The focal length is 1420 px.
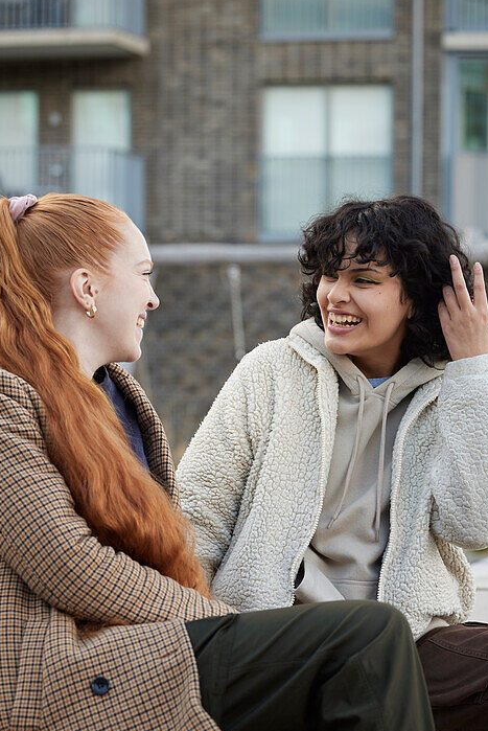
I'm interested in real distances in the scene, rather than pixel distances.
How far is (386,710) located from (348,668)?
0.10 meters

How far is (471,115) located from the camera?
22.3 metres

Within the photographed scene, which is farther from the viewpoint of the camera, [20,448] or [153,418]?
[153,418]

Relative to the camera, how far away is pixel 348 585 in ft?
11.2

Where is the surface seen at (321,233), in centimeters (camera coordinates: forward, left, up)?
(357, -19, 33)

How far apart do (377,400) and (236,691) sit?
108 cm

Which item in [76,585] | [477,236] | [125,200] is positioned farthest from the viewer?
[125,200]

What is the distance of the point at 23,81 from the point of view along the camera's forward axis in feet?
75.3

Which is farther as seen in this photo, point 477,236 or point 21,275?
point 477,236

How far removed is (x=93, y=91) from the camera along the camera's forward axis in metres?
22.7

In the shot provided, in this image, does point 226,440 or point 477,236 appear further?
point 477,236

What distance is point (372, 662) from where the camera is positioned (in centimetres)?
260

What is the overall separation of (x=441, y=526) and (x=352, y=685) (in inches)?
34.5

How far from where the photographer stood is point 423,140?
21718 millimetres

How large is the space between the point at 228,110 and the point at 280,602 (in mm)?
19311

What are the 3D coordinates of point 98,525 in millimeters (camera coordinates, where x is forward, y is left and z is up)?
(2735, 281, -309)

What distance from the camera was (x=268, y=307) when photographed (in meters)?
22.2

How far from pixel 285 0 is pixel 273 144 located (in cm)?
222

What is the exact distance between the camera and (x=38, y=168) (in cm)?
2252

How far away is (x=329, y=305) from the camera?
3529 mm

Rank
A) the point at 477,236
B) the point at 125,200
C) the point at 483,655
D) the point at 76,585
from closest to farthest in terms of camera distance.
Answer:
the point at 76,585
the point at 483,655
the point at 477,236
the point at 125,200

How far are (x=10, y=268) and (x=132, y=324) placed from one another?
11.8 inches

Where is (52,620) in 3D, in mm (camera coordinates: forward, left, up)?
(2622, 355, -473)
